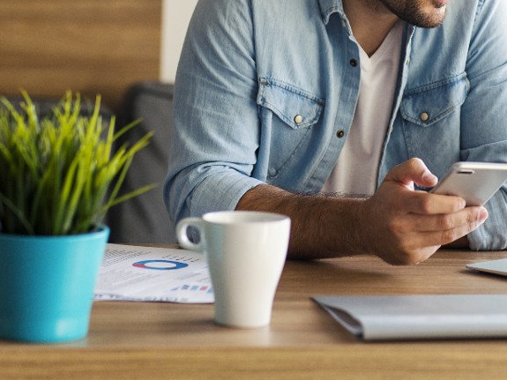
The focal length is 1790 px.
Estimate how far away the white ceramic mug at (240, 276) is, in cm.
164.5
